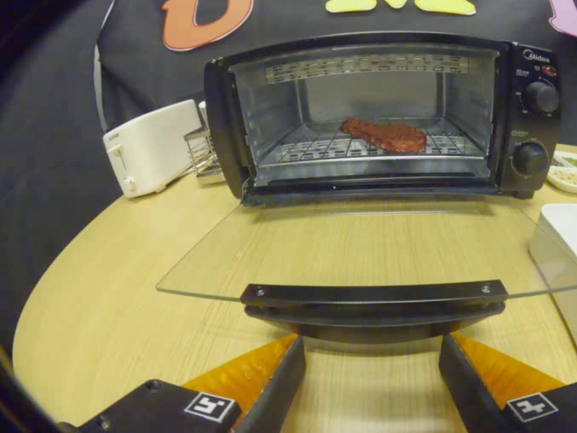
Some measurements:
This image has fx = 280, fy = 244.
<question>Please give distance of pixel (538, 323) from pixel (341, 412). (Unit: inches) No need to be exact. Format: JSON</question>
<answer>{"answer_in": 6}</answer>
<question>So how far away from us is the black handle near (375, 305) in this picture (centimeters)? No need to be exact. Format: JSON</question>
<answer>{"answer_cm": 12}</answer>
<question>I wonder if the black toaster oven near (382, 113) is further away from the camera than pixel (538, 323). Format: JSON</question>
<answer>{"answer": true}</answer>
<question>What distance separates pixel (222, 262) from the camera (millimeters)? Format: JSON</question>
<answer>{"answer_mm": 248}</answer>
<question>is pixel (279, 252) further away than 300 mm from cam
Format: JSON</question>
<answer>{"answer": false}</answer>
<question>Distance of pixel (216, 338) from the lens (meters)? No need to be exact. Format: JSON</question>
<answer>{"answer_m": 0.17}</answer>
